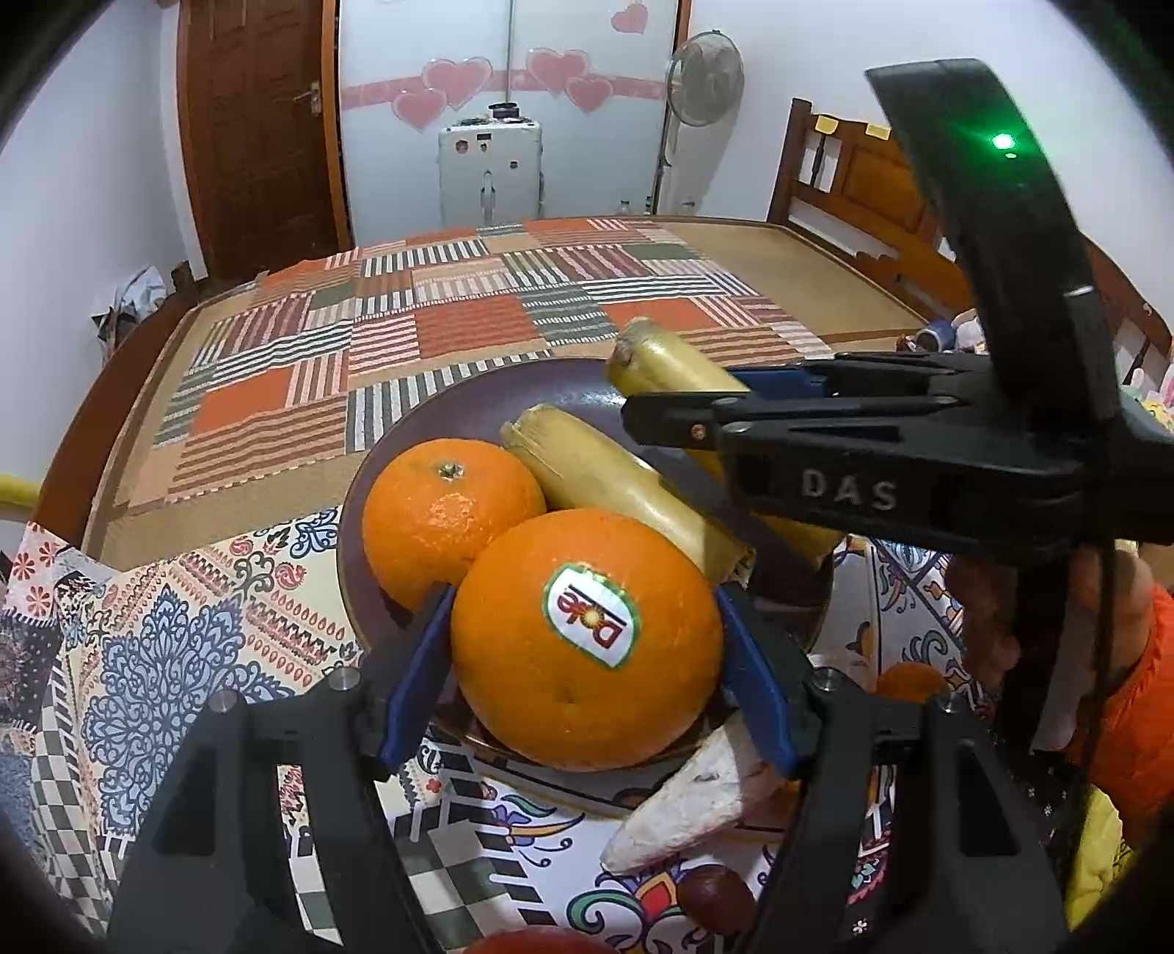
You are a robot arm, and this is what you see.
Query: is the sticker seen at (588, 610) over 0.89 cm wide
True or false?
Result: true
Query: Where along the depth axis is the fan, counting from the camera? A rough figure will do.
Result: roughly 122 cm
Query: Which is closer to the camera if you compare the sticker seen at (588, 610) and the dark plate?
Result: the sticker
